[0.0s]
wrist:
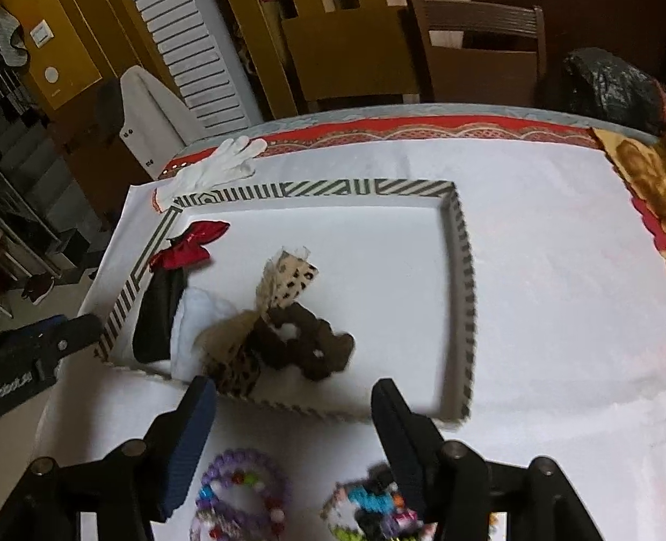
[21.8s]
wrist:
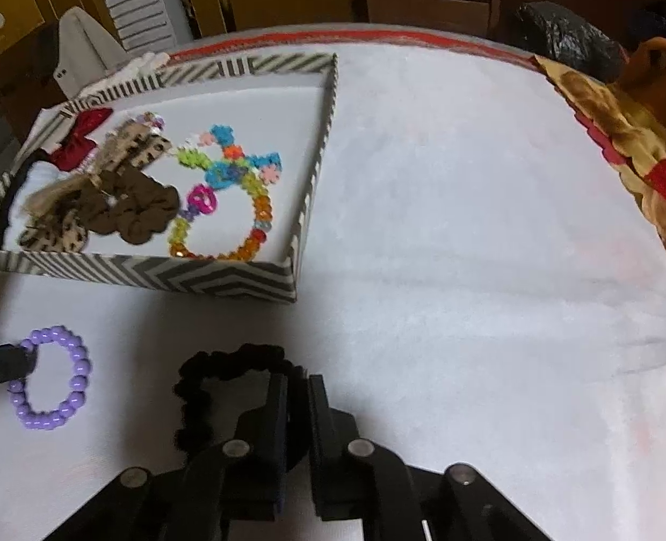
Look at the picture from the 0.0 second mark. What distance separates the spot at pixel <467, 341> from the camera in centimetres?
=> About 21.2 cm.
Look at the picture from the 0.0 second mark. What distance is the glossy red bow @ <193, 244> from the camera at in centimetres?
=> About 30.6 cm.
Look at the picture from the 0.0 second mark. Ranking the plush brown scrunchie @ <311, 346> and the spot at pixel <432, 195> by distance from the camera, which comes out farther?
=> The spot at pixel <432, 195>.
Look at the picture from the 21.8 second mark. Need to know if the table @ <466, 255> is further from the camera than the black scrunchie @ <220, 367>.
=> Yes.
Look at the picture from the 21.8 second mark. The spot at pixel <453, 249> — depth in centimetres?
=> About 17.7 cm.
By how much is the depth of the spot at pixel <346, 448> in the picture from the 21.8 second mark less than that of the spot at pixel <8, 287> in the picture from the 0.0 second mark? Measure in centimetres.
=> 173.5 cm.
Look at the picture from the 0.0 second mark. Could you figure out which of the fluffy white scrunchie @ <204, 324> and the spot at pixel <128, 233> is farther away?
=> The spot at pixel <128, 233>.
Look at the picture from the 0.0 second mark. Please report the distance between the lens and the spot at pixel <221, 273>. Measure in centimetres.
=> About 32.7 cm.
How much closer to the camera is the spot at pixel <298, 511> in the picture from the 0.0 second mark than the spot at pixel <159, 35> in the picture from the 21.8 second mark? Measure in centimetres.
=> 55.4 cm.
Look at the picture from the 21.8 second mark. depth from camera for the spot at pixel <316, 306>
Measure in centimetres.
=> About 15.8 cm.
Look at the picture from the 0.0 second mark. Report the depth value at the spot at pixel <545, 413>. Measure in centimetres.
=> About 19.4 cm.
